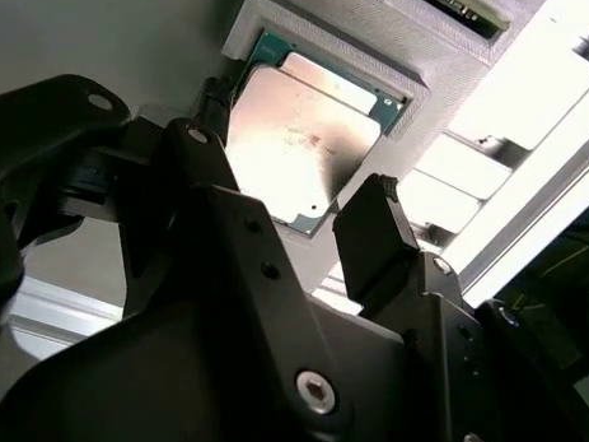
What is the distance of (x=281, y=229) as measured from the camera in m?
0.170

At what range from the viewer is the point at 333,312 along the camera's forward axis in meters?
0.097

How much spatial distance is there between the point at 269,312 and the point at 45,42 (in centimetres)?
11.4

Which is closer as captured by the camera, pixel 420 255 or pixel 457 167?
pixel 420 255

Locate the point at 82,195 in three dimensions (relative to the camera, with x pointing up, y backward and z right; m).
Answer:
(0.005, -0.102, -0.044)

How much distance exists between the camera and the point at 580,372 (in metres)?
1.549

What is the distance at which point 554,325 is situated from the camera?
146.3 cm

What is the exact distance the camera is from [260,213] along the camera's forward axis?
3.89 inches

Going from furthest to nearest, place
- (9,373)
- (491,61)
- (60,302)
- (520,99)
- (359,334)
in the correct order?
(60,302), (520,99), (491,61), (359,334), (9,373)

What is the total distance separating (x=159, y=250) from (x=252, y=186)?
58mm

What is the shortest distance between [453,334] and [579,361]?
5.659 ft

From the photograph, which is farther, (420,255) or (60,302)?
(60,302)

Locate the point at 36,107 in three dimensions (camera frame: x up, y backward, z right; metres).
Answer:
(0.022, -0.093, -0.049)

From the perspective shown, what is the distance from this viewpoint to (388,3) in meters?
0.119

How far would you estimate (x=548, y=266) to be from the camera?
1.318 m

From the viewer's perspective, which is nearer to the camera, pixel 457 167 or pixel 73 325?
pixel 457 167

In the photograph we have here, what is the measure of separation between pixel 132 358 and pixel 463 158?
0.148 metres

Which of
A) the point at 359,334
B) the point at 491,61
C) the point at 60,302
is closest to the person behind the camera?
the point at 359,334

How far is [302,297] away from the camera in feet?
0.277

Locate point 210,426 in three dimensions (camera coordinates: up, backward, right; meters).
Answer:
(-0.027, -0.064, -0.011)

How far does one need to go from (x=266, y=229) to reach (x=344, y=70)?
65 millimetres

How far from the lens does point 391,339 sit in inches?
3.94
